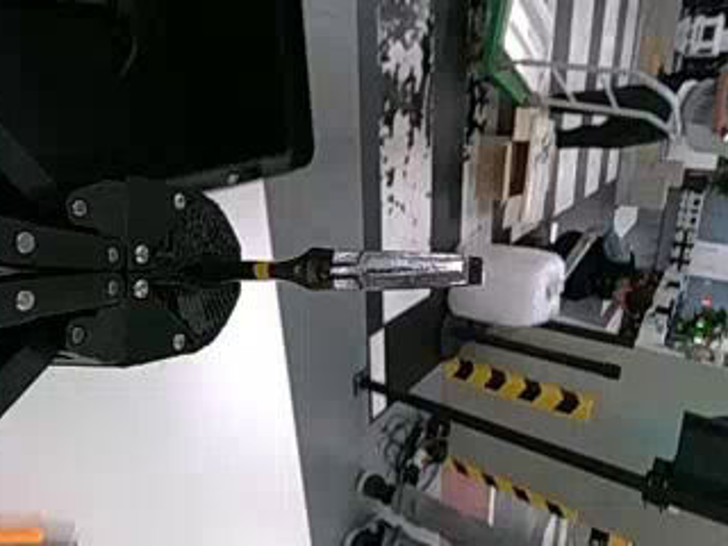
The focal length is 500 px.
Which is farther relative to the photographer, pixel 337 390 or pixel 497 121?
pixel 497 121

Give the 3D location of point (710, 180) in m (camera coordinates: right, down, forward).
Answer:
(8.114, -2.161, 10.974)

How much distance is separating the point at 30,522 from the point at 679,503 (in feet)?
5.319

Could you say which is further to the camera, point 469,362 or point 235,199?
point 469,362

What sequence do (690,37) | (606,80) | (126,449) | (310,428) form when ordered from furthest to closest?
(690,37) → (606,80) → (310,428) → (126,449)

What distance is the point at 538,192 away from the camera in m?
2.941

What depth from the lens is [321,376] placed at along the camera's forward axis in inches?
74.51

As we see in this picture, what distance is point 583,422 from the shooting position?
2.382 m

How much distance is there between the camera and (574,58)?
11.945 ft

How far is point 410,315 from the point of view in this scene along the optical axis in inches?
92.54

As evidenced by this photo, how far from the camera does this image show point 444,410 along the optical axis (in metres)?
1.869

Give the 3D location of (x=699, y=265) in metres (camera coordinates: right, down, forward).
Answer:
(8.052, -0.191, 11.296)

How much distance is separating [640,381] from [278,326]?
8.100ft

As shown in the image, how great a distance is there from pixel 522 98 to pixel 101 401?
8.229 feet

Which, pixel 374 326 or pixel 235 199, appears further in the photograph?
pixel 374 326

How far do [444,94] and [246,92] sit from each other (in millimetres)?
2039

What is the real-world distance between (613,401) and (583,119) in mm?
2677

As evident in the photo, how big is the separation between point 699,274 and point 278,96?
13575 millimetres

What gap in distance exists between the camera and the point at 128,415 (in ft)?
1.474

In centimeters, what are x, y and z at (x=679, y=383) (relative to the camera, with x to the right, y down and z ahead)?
(161.0, 56.6, 241.5)

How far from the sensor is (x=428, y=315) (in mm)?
2510

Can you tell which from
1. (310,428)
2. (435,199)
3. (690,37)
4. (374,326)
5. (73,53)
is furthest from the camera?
(690,37)

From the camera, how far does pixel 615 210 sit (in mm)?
6074
